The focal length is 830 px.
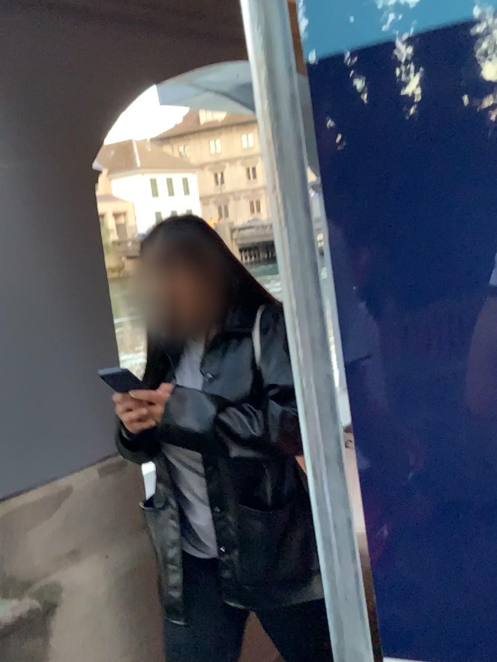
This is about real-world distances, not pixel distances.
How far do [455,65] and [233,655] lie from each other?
2043 mm

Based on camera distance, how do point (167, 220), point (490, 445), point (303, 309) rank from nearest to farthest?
point (490, 445) < point (303, 309) < point (167, 220)

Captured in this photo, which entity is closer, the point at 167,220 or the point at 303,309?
the point at 303,309

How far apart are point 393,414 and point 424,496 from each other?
6cm

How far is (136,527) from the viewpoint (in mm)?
2206

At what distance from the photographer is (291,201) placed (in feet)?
1.77

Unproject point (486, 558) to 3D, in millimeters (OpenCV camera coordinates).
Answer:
(149, 143, 518)

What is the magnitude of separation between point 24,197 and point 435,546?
1653mm

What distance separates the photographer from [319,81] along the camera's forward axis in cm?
51

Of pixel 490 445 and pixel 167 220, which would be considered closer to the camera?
pixel 490 445

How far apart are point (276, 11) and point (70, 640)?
1771 millimetres

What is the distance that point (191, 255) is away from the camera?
5.74 ft

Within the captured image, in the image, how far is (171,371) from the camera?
68.3 inches

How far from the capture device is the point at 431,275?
51cm

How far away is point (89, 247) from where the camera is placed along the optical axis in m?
2.17

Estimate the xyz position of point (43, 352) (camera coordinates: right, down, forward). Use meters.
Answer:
(-0.50, 0.05, 2.01)

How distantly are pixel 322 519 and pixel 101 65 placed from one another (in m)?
1.86

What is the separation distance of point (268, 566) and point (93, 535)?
530 mm

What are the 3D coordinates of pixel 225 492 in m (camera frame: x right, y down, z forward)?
(-0.05, 0.34, 1.74)

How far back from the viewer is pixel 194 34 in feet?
7.97

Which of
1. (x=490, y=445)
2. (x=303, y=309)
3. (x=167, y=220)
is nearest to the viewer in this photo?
(x=490, y=445)

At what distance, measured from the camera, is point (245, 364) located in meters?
1.70
